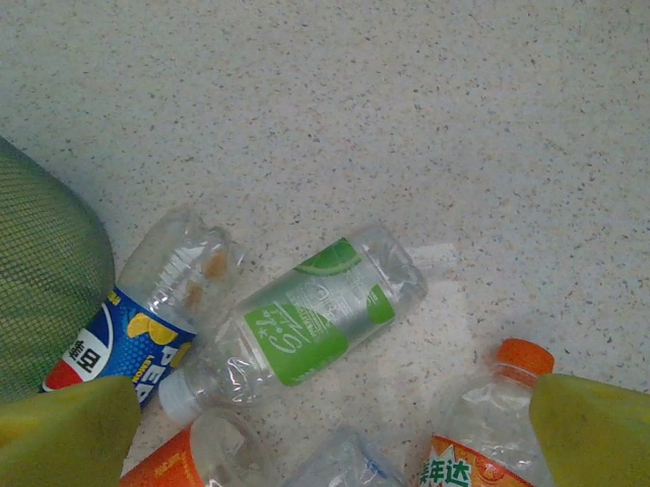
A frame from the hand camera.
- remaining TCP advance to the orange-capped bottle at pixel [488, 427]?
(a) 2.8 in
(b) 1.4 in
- (a)
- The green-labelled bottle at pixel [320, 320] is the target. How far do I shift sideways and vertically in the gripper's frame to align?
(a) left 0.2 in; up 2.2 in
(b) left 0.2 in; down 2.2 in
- (b)
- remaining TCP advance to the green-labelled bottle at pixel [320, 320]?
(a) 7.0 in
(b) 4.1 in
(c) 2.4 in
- (b)
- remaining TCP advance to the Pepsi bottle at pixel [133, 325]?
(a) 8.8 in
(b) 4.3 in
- (b)
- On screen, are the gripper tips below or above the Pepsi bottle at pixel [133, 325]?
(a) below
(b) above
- (a)
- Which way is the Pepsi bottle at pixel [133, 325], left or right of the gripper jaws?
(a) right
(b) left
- (b)
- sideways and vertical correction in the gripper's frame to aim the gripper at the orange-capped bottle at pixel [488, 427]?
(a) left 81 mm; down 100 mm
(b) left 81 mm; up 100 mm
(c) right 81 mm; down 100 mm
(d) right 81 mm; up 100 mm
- (c)
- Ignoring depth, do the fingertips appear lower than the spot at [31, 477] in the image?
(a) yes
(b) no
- (b)
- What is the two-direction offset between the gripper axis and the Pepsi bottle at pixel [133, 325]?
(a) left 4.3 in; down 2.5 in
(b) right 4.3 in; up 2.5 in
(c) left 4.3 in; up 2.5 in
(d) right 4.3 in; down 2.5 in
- (a)
